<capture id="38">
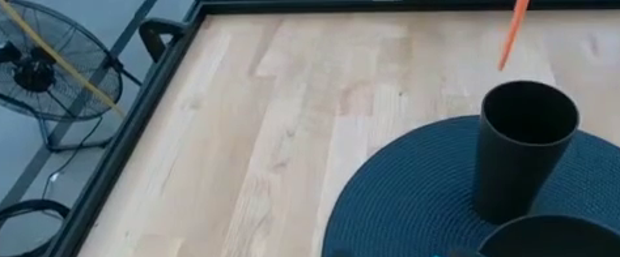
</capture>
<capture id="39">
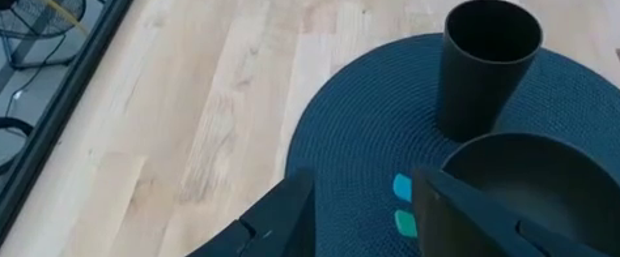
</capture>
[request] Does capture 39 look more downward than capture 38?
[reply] yes
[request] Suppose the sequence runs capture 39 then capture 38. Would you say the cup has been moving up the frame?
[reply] no
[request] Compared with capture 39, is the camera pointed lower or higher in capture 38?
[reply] higher
